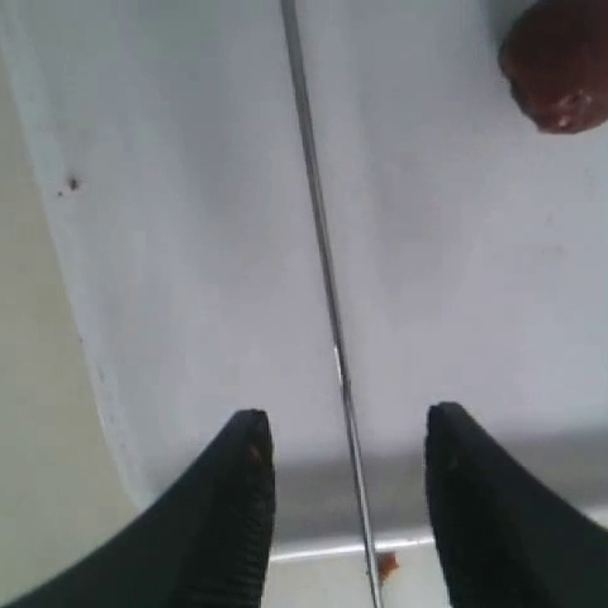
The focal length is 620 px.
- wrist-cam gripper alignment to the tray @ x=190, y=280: 3 cm to the left and 2 cm up.
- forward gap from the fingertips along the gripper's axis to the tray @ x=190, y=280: 3 cm.
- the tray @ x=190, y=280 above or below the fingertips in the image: Above.
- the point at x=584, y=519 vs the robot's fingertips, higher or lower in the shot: Lower.
